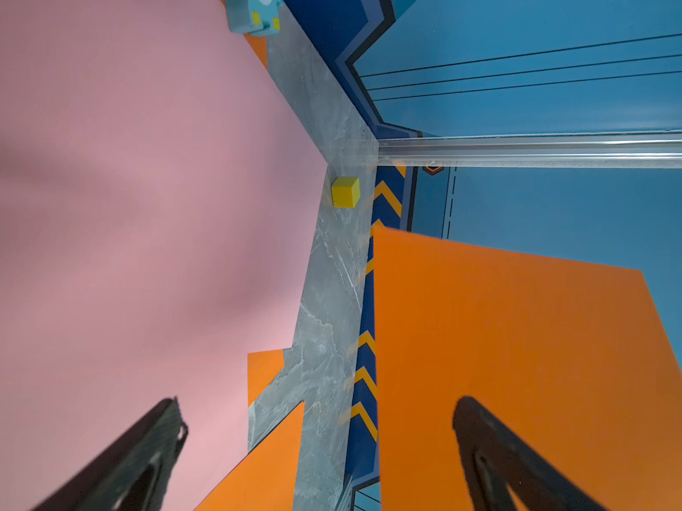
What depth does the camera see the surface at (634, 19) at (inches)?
10.7 in
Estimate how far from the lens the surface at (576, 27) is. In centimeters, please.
28.3 cm
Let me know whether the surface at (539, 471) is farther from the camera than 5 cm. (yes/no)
yes
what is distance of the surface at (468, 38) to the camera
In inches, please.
11.9 in
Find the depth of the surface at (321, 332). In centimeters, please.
40.5 cm
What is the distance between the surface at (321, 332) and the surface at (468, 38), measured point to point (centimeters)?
36.6 cm
